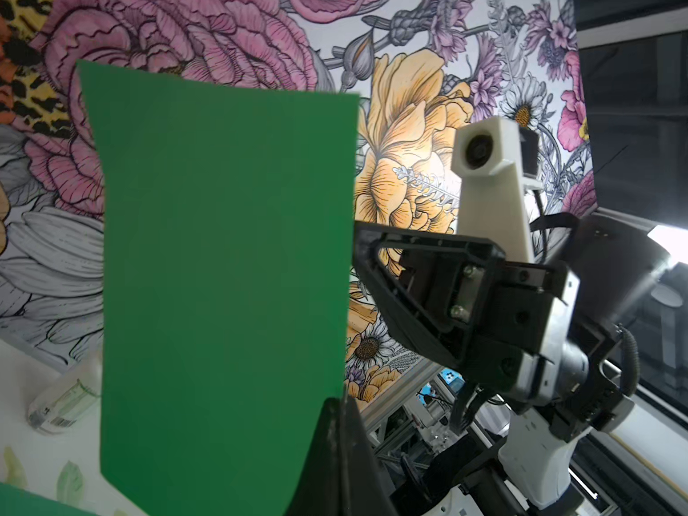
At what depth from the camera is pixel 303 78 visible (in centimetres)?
39.8

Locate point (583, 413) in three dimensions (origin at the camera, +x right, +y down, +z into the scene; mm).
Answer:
(178, 108, 227)

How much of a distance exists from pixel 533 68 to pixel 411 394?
681 mm

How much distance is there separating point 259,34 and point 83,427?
492mm

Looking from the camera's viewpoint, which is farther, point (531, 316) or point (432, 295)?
point (432, 295)

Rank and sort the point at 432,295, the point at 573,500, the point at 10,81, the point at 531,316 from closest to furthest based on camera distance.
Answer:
the point at 531,316 < the point at 432,295 < the point at 10,81 < the point at 573,500

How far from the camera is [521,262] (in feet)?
0.544

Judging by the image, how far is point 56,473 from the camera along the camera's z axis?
312mm

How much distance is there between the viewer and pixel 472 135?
0.610 feet

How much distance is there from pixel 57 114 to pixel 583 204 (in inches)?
39.99

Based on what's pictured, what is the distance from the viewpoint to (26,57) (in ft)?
0.984

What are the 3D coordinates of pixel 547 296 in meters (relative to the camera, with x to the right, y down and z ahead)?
(0.097, 0.017, 0.144)

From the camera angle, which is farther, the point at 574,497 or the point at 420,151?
the point at 420,151

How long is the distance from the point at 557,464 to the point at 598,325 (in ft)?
0.693

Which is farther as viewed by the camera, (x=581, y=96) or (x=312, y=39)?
(x=581, y=96)

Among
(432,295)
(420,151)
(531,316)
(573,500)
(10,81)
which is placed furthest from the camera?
(420,151)

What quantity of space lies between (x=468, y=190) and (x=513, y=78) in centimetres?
47.6

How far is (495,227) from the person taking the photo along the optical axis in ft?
0.603

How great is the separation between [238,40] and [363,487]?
435mm

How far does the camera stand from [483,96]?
51.5 centimetres

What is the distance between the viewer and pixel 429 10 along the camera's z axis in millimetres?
424

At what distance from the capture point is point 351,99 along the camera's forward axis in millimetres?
81

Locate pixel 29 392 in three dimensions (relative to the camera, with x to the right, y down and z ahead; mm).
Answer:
(-347, 138, 334)
